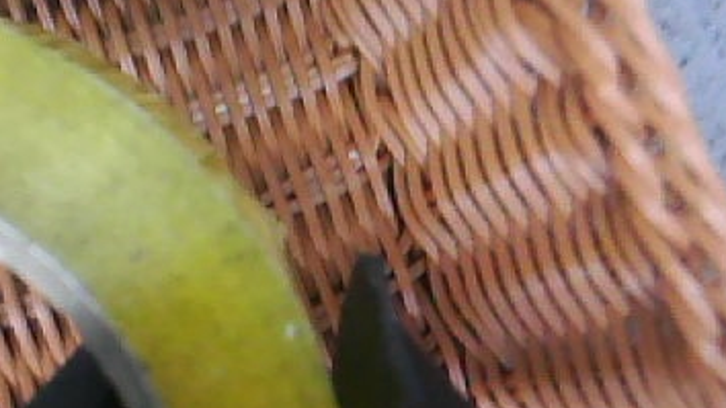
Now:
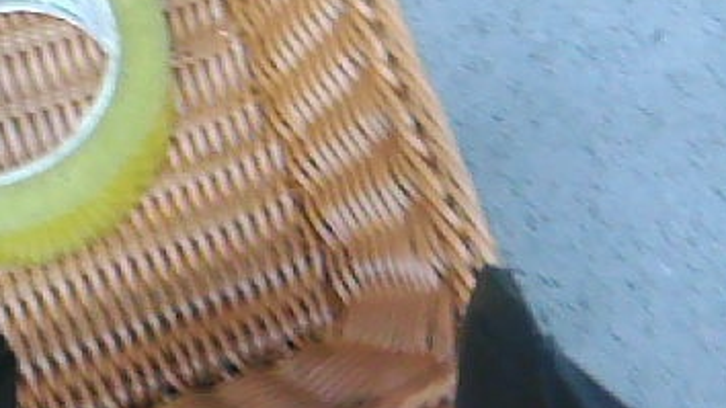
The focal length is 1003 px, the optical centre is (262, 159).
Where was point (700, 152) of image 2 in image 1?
out of view
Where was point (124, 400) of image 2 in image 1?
out of view
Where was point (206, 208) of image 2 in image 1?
out of view
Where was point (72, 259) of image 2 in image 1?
out of view
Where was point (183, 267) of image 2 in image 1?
out of view
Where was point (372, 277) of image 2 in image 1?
out of view
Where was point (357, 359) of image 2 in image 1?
out of view
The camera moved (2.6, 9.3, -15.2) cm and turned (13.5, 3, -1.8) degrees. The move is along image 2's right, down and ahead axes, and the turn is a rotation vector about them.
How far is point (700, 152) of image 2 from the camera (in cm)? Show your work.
Same point in image 1: out of view, so can't triangulate
Depth by eye ≈ 36.0 cm
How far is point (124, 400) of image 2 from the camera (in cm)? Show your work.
Same point in image 1: out of view, so can't triangulate
Depth by eye ≈ 31.7 cm
